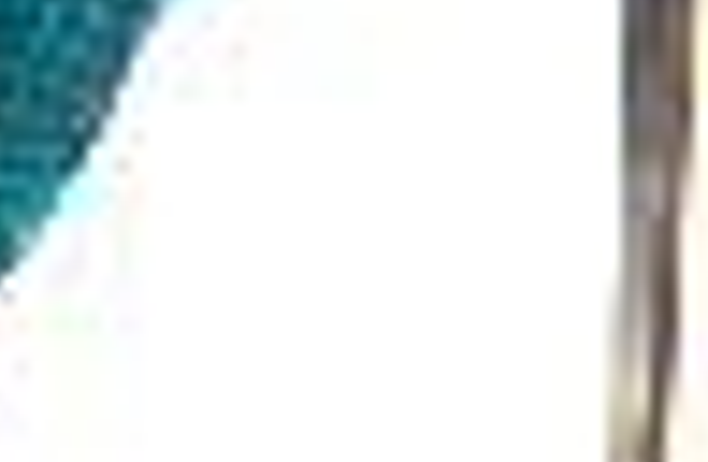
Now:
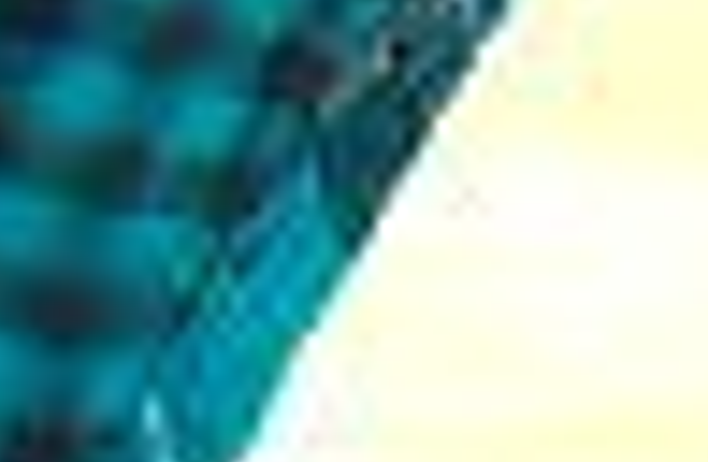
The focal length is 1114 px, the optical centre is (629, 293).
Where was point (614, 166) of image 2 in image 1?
[145, 193]
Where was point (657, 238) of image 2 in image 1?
[164, 215]
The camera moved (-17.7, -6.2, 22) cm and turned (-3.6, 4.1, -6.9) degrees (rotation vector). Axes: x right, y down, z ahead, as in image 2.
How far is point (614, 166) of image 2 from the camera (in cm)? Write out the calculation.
Match in image 1: (145, 193)
Lens distortion: too large to triangulate
Depth ~ 11.6 cm
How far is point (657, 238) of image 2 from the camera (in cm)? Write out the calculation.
Match in image 1: (164, 215)
Lens distortion: too large to triangulate
Depth ~ 12.0 cm
